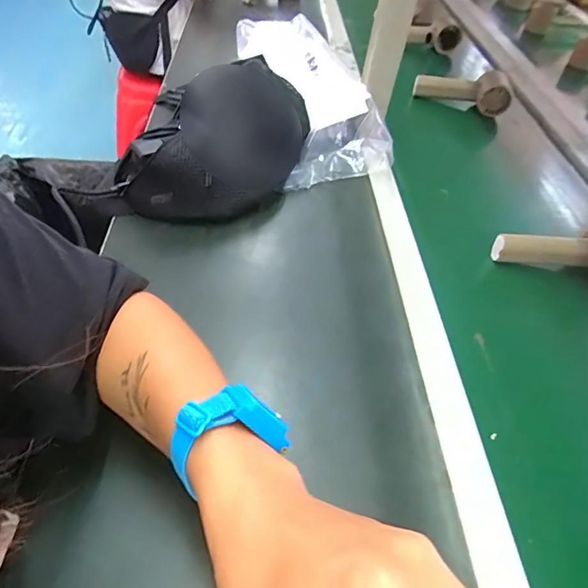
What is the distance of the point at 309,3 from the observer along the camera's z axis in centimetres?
109.7

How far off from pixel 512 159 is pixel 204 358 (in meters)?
0.727

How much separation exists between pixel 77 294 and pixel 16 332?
48 millimetres

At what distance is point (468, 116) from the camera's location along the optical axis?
0.820 m

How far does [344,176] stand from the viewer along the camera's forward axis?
601mm

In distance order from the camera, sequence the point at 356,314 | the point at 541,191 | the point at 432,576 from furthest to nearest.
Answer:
the point at 541,191 > the point at 356,314 > the point at 432,576

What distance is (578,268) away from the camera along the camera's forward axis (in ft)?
1.685

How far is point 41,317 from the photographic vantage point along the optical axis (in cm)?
24.3

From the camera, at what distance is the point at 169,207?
1.695 ft

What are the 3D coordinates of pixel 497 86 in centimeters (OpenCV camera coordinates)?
(33.7, -34.4, 76.4)

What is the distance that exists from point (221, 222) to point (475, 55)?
2.787 feet

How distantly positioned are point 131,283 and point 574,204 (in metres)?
0.722

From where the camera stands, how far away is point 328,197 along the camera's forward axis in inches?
22.61

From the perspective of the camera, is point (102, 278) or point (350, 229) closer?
point (102, 278)

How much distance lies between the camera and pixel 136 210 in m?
0.521

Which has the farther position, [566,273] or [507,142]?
[507,142]

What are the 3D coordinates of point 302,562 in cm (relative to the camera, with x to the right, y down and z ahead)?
(0.3, 8.8, 15.2)

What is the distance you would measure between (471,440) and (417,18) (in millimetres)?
975

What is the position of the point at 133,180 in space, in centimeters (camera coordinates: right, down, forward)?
(-18.0, -12.7, 51.7)

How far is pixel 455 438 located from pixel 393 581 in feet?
0.823

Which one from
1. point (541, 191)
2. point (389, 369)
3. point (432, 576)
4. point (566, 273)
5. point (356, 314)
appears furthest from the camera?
point (541, 191)

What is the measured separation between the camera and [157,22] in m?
1.149

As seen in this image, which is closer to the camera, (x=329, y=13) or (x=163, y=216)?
(x=163, y=216)
